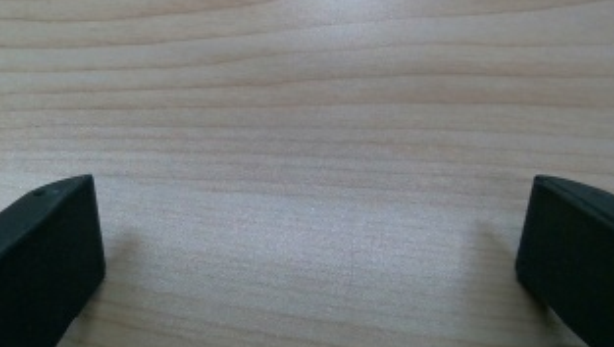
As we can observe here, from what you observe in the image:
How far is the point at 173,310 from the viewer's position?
0.092 m

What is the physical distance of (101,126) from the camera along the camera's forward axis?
0.110 meters

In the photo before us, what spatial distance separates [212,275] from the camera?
96 millimetres

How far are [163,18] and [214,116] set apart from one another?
0.132 ft

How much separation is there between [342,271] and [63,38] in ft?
0.347

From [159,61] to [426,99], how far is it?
7.7cm

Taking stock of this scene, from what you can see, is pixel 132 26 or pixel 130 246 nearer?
pixel 130 246

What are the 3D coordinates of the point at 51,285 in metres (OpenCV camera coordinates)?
(-0.042, 0.018, 0.066)

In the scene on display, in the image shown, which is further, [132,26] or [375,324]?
[132,26]

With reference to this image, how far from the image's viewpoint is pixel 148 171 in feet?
0.348

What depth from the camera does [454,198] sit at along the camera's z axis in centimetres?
10.9

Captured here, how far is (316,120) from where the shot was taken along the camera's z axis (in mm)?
116

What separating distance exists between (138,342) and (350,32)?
10.2 cm

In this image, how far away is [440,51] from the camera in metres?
0.129

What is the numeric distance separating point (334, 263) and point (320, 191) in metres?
0.018

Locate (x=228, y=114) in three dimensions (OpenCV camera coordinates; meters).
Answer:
(-0.022, -0.016, 0.115)

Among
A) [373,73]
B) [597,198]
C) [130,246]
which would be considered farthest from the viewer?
[373,73]

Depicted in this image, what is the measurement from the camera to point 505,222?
107 millimetres

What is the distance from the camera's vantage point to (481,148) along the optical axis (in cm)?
11.6

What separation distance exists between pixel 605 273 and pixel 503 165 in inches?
1.87

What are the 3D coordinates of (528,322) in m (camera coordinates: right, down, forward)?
(0.048, 0.033, 0.097)

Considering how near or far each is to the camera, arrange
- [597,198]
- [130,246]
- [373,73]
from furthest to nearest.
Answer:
[373,73] → [130,246] → [597,198]
